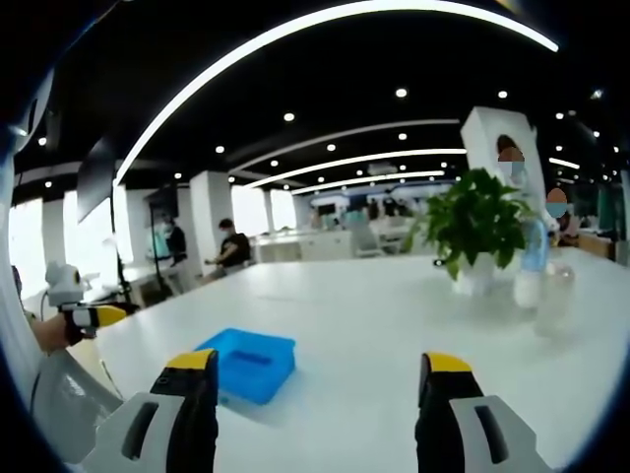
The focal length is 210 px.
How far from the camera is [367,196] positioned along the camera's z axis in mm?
4723

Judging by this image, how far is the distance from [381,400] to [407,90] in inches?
119.27

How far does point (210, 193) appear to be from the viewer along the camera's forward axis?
3.668 m

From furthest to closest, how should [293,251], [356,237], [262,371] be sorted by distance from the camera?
[293,251], [356,237], [262,371]

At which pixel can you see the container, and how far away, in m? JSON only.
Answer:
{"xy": [247, 364], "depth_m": 0.340}

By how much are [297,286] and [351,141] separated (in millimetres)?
3888

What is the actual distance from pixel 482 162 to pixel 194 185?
5.201m

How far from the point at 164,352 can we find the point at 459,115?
418.1cm

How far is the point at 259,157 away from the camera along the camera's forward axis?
3.804m

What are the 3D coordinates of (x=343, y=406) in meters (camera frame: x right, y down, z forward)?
(0.035, 0.210, 0.229)

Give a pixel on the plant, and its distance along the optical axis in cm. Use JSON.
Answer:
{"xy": [477, 222], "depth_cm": 35.6}

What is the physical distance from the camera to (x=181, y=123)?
2.071 meters

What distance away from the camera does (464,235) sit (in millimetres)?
395

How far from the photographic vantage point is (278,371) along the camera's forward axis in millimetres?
266

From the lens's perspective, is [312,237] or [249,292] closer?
[249,292]

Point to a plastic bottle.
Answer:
(532,260)

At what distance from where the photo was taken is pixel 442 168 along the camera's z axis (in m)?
4.217

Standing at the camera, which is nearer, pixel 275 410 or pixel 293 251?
pixel 275 410

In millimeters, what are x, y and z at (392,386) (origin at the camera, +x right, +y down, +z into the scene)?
(111, 197, 248)

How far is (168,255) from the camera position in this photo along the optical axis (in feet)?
5.588
